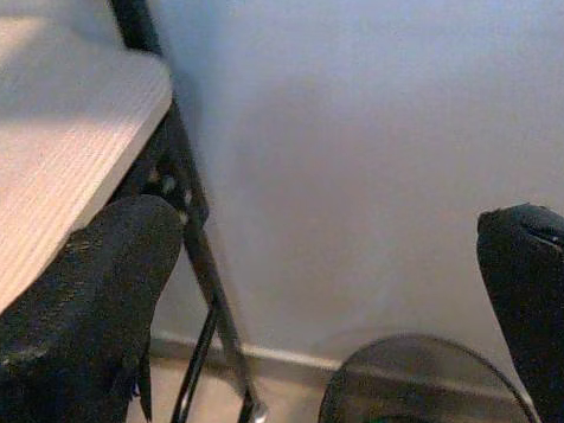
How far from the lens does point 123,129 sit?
0.28 metres

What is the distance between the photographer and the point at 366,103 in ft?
1.32

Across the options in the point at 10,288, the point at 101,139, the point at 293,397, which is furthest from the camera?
the point at 293,397

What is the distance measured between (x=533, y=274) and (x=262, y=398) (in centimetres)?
86.3

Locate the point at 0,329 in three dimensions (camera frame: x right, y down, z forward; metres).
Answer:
(-0.036, 0.015, 0.062)

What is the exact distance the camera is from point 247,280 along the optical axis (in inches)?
26.40

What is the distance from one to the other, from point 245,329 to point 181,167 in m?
0.45

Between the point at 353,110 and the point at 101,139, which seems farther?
the point at 353,110

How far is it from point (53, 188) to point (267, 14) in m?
0.20

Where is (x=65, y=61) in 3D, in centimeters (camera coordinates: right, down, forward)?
(-15.2, -10.6, 33.3)

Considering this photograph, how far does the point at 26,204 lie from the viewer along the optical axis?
245 mm

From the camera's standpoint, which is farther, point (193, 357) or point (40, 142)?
point (193, 357)

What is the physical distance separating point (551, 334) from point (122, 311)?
2.60 inches

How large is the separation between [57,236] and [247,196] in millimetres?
309

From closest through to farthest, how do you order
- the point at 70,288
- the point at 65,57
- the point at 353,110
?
1. the point at 70,288
2. the point at 65,57
3. the point at 353,110

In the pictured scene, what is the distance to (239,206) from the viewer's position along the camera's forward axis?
0.55m

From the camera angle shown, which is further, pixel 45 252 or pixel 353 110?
pixel 353 110

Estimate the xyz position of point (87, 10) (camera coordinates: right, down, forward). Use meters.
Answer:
(-0.153, -0.159, 0.372)

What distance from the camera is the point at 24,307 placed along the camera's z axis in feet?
0.21

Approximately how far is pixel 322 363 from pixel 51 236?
65.0cm

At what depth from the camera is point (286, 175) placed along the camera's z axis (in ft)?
1.62

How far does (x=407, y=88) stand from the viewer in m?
0.38

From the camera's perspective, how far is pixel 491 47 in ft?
1.12
